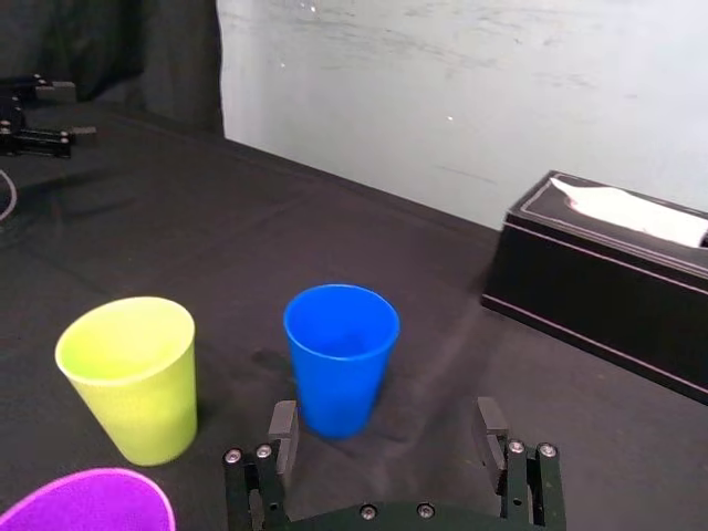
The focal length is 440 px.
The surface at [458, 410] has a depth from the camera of 30cm.
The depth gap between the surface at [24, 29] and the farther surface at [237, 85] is 32cm.
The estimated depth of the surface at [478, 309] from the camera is 39cm.
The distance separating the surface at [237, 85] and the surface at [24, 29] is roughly 41cm.
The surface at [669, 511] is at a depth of 25cm.
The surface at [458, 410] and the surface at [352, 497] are 10cm apart.
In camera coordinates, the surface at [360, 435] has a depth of 28cm.
